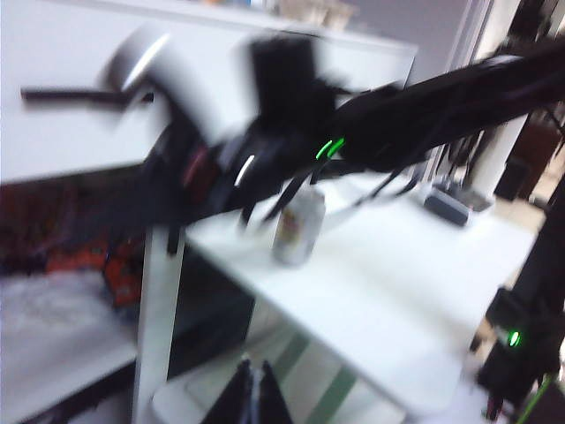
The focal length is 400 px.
[request] Say whether the spot at <374, 119> is located less than 7 inches from the camera that shot this.
[reply] No.
[request] At what distance from the camera does the spot at <153, 27> appear in inches?
[reply] It's 19.9 inches away.
[request] Does the spot at <291, 174> sit beyond the 6 inches mark from the camera?
[reply] Yes.
[request] how far away is the spot at <421, 22> from the camera in this shot
Give it in inches.
[reply] The camera is 40.6 inches from the spot at <421, 22>.
